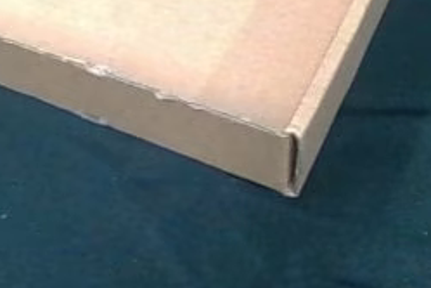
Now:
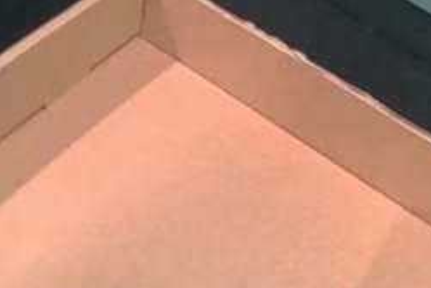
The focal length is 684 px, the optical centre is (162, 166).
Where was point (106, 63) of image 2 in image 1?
out of view
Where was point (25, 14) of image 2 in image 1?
out of view
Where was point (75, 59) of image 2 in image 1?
out of view
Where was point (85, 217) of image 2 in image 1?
out of view
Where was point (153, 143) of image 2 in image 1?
out of view
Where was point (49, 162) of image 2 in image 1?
out of view
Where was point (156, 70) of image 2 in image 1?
out of view
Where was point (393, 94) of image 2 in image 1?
out of view
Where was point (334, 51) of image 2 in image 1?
out of view
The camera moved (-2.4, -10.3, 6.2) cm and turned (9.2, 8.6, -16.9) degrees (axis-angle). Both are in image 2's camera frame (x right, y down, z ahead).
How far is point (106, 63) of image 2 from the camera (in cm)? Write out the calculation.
Same point in image 1: out of view, so can't triangulate
Depth by eye ≈ 31.3 cm
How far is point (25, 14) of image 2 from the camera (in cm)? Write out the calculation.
Same point in image 1: out of view, so can't triangulate
Depth by eye ≈ 32.7 cm
